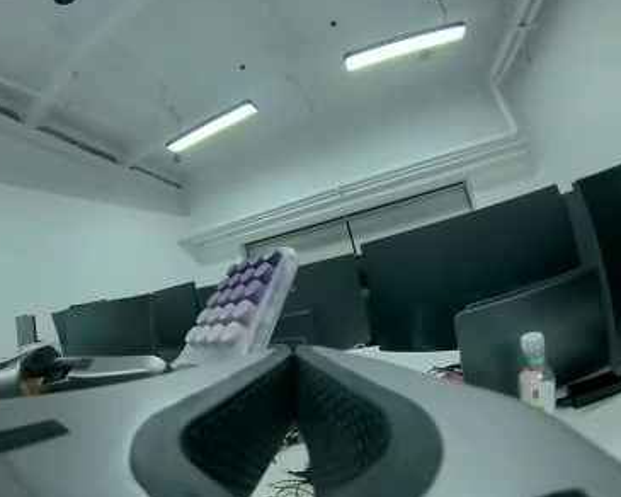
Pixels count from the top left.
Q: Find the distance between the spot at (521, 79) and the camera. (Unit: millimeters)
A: 2172 mm.
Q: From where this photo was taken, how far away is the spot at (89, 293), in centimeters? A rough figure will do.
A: 226 cm.
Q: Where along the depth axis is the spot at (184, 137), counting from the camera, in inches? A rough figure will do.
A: 95 in.
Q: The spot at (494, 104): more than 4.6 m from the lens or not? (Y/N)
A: N.
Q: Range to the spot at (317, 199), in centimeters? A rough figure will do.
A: 327 cm.
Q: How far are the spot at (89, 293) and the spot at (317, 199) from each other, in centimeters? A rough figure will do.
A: 291 cm.
